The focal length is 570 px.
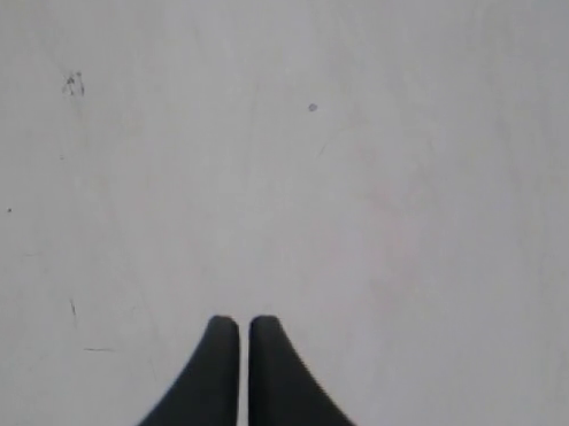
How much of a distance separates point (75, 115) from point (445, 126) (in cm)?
20.5

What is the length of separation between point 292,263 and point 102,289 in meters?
0.10

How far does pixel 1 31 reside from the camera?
0.892 feet

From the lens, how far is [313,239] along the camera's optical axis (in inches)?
12.50

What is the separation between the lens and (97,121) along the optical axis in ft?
0.94

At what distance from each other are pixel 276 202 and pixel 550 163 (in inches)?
6.70

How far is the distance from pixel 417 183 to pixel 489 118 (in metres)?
0.06

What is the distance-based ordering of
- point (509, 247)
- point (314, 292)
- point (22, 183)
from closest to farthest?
point (22, 183) < point (314, 292) < point (509, 247)

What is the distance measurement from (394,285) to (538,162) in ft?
0.38

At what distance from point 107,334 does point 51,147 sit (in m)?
0.10

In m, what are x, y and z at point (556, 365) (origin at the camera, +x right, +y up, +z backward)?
(0.166, -0.093, -0.361)

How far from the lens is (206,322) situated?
0.30 m

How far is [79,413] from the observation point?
291mm

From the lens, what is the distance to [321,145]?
31.6cm

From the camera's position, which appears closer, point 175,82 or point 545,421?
point 175,82

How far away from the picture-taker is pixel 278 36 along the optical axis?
12.06 inches

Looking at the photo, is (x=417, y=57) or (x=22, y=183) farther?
(x=417, y=57)

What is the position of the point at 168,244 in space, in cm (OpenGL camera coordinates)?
(-6.2, -1.6, -29.8)

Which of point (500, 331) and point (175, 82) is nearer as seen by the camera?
point (175, 82)

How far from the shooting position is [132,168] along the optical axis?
0.29 meters

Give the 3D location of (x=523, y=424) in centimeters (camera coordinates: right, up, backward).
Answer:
(14.4, -12.8, -35.7)

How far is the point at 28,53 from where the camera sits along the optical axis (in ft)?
0.90

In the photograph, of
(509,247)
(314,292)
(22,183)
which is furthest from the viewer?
(509,247)
